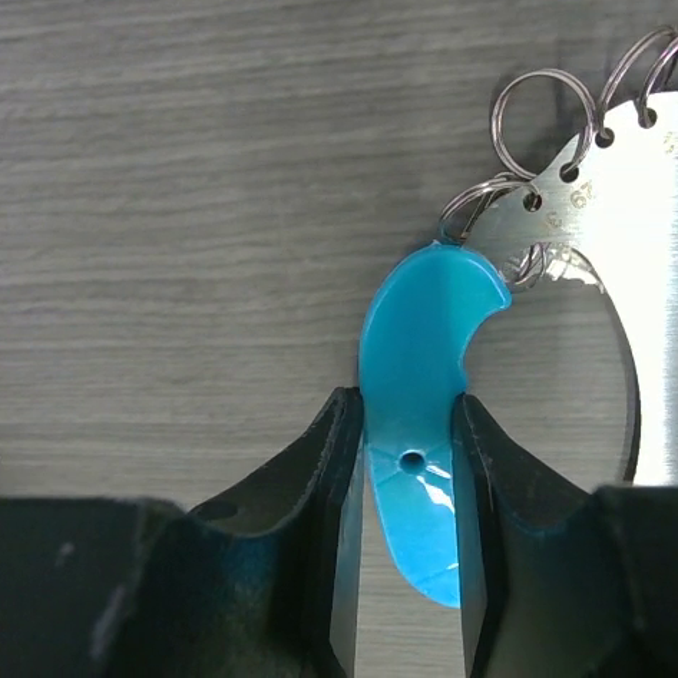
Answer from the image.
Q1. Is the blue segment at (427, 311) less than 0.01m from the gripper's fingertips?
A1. No

